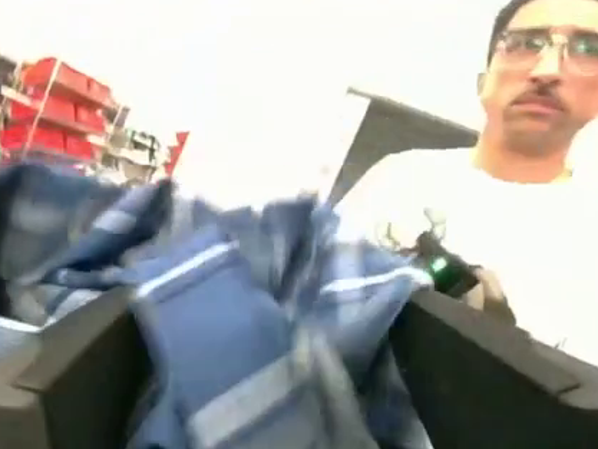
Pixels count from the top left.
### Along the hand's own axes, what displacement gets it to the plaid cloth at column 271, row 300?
left: 0.3 cm, up: 1.2 cm, back: 2.1 cm

